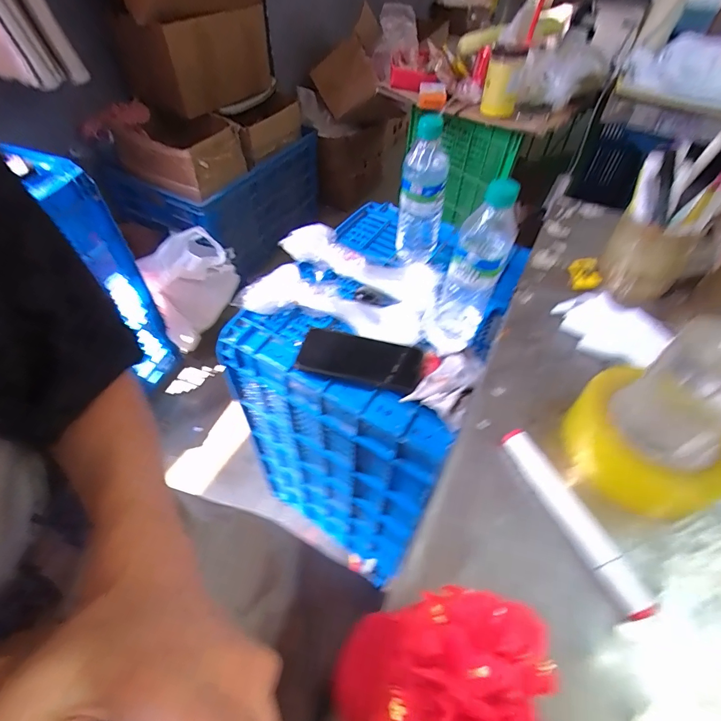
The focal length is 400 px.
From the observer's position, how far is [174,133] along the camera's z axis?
142.2cm

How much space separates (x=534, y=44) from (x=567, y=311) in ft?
3.153

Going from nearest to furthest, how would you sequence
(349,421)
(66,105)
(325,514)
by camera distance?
1. (349,421)
2. (325,514)
3. (66,105)

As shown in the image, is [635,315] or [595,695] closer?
[595,695]

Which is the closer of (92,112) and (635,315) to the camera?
(635,315)

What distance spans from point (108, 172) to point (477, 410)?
1606mm

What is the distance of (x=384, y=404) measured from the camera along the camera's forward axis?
0.518 m

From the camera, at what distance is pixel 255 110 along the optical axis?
1453 millimetres

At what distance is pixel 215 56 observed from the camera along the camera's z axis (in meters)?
1.328

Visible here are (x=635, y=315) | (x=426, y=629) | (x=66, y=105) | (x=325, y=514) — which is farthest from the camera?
(x=66, y=105)

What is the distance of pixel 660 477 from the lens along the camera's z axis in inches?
12.35

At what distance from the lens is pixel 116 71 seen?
1322 millimetres

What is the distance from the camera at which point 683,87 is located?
2.919 feet

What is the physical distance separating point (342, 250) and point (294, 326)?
0.149 meters

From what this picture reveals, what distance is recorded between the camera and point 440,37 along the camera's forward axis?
6.179ft

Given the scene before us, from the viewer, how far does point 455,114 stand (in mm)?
1095

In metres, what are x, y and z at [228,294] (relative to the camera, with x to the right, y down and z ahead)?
(-0.450, -0.223, 1.375)

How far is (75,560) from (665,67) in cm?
138.0

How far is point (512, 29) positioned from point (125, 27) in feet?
3.652

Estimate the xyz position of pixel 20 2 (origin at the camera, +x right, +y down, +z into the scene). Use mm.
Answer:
(-743, -782, 884)

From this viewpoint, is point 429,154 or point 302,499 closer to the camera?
point 429,154

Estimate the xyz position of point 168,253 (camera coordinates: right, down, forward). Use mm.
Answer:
(-588, -328, 1239)

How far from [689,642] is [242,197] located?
171.1 cm
